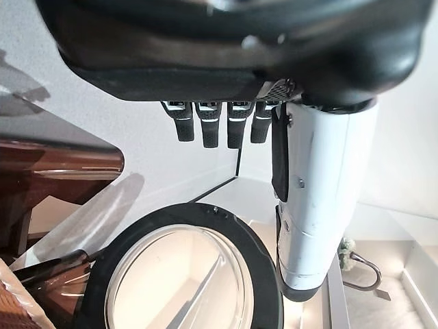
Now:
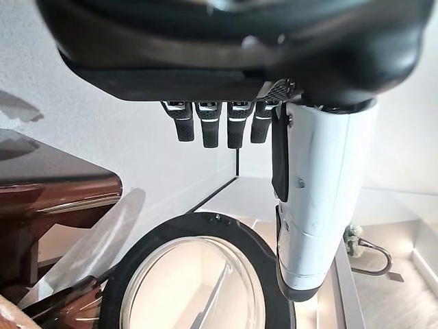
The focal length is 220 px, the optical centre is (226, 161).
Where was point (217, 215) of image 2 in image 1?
[215, 208]
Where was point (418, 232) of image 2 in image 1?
[410, 253]
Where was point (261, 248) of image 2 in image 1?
[256, 245]
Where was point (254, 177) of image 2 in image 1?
[253, 179]
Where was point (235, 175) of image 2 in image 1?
[235, 175]
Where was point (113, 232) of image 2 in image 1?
[107, 213]
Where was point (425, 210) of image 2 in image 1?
[420, 231]
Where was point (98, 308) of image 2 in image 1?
[85, 284]
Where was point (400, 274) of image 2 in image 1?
[387, 292]
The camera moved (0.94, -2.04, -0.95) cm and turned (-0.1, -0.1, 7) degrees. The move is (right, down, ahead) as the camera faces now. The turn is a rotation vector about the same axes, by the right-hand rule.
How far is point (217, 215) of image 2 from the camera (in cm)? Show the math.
Match in image 1: (215, 208)
Lens distortion: small
Without the rotation = (215, 208) rotated by (0.1, 0.1, -7) degrees = (221, 209)
Parallax in y = 209 - 215 = -6 px, too small to triangulate
Depth: about 57.8 cm
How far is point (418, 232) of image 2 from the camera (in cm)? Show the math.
Match in image 1: (410, 253)
Lens distortion: small
Without the rotation = (410, 253) rotated by (0.1, 0.1, -7) degrees = (420, 230)
Parallax in x = 420 - 418 = 2 px, too small to triangulate
Depth: about 131.6 cm
